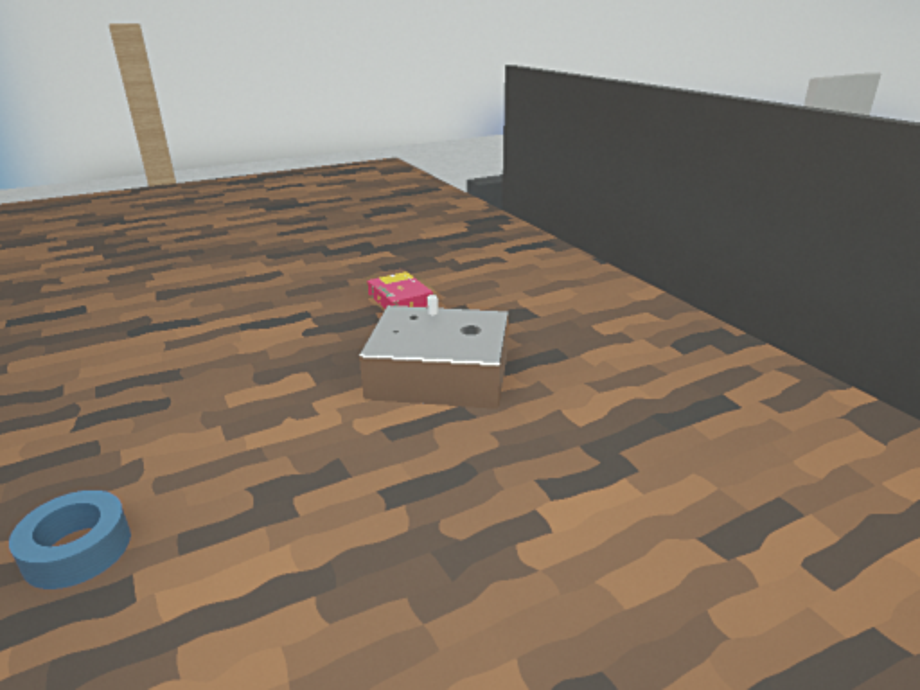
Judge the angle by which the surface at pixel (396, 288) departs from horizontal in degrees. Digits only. 1
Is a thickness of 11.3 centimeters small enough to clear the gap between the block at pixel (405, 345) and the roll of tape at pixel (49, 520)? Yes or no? Yes.
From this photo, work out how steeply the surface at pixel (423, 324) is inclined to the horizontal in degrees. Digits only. 2
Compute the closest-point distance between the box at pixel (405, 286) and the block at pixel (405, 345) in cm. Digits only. 5.6
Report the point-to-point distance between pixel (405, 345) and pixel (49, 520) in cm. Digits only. 23.8
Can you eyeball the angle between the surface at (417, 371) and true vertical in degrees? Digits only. 0
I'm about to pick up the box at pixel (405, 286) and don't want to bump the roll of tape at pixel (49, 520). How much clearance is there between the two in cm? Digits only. 29.3
